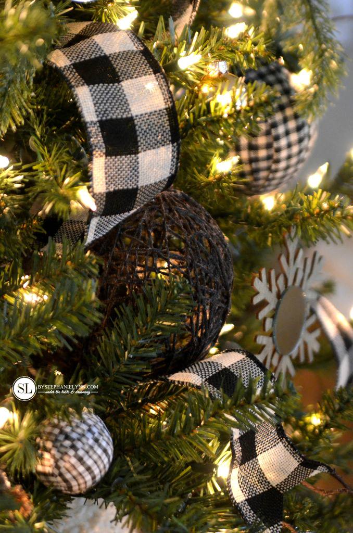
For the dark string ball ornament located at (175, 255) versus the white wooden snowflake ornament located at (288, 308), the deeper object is the white wooden snowflake ornament.
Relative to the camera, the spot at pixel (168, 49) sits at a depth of 43.5 cm.
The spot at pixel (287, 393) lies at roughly 37.3 cm from the camera.
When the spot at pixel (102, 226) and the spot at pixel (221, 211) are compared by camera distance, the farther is the spot at pixel (221, 211).
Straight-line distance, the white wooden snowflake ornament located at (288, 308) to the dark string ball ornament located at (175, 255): 19.7 cm.
